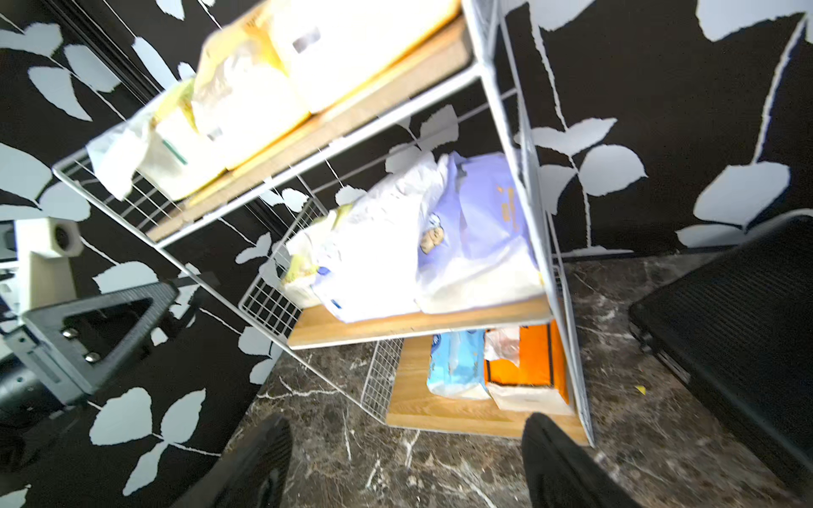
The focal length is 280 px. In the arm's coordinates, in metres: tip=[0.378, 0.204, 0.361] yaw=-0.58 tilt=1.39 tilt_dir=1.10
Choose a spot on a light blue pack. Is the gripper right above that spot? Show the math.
Light blue pack: at (457, 365)
Going straight down, the gripper lands: below the picture
Gap right in the picture ≈ -0.066 m
Gap up in the picture ≈ 0.194 m
Picture right, in the arm's axes = (cos(yaw), sin(yaw)) = (cos(-0.58), sin(-0.58)) = (0.836, -0.548)
Picture up, in the arm's axes = (-sin(yaw), cos(yaw)) = (0.548, 0.836)
Move = gap right × picture right + gap up × picture up = -0.066 × (0.836, -0.548) + 0.194 × (0.548, 0.836) = (0.051, 0.198) m
Target = tip + move = (0.378, 0.204) + (0.051, 0.198) = (0.429, 0.402) m
Distance to move = √(0.051² + 0.198²) = 0.204 m
Lined up (within 0.02 m)? 0.204 ≥ 0.02, so no
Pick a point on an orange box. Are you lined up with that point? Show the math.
Orange box: at (524, 365)
Going straight down, the gripper lands: below the picture
Gap right in the picture ≈ 0.025 m
Gap up in the picture ≈ 0.152 m
Picture right, in the arm's axes = (cos(yaw), sin(yaw)) = (cos(-0.58), sin(-0.58)) = (0.836, -0.548)
Picture up, in the arm's axes = (-sin(yaw), cos(yaw)) = (0.548, 0.836)
Move = gap right × picture right + gap up × picture up = 0.025 × (0.836, -0.548) + 0.152 × (0.548, 0.836) = (0.104, 0.113) m
Target = tip + move = (0.378, 0.204) + (0.104, 0.113) = (0.482, 0.317) m
Distance to move = √(0.104² + 0.113²) = 0.154 m
Lined up (within 0.02 m)? 0.154 ≥ 0.02, so no
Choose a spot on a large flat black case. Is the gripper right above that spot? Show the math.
Large flat black case: at (739, 317)
Going straight down, the gripper lands: below the picture
Gap right in the picture ≈ 0.237 m
Gap up in the picture ≈ 0.153 m
Picture right, in the arm's axes = (cos(yaw), sin(yaw)) = (cos(-0.58), sin(-0.58)) = (0.836, -0.548)
Picture up, in the arm's axes = (-sin(yaw), cos(yaw)) = (0.548, 0.836)
Move = gap right × picture right + gap up × picture up = 0.237 × (0.836, -0.548) + 0.153 × (0.548, 0.836) = (0.282, -0.002) m
Target = tip + move = (0.378, 0.204) + (0.282, -0.002) = (0.660, 0.202) m
Distance to move = √(0.282² + (-0.002)²) = 0.282 m
Lined up (within 0.02 m)? 0.282 ≥ 0.02, so no
